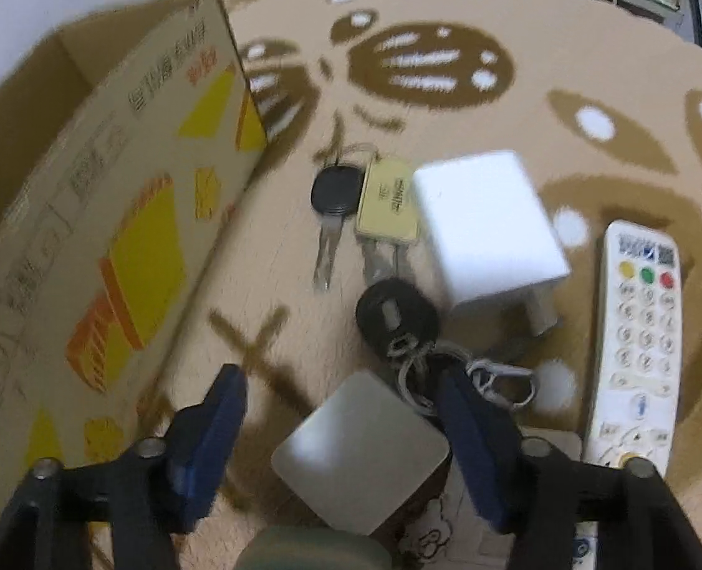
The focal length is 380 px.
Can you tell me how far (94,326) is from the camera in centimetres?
12.2

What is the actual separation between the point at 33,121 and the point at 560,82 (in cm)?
35.5

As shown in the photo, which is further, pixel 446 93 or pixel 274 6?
pixel 274 6

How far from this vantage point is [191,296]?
0.607ft

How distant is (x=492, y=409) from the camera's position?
8.8 cm

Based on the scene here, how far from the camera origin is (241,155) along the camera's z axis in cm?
20.0

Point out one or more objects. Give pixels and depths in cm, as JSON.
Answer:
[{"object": "white remote control", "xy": [643, 333], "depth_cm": 12.1}, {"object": "white charger block", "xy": [487, 233], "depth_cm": 14.3}, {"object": "patterned rug", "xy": [531, 34], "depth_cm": 23.7}]

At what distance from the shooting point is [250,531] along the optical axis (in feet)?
0.43

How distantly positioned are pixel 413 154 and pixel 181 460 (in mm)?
182

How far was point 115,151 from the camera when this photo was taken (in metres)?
0.11

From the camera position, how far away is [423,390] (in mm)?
139

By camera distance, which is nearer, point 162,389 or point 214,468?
point 214,468

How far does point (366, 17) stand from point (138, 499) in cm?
35.0

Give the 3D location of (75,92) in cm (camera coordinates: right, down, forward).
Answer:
(-19.5, -13.5, 19.5)

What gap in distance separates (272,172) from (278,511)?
177 mm

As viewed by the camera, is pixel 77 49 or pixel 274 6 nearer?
pixel 77 49

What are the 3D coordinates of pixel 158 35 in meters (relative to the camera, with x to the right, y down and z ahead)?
(-0.073, -0.095, 0.110)

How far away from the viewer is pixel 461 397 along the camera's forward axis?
96 mm
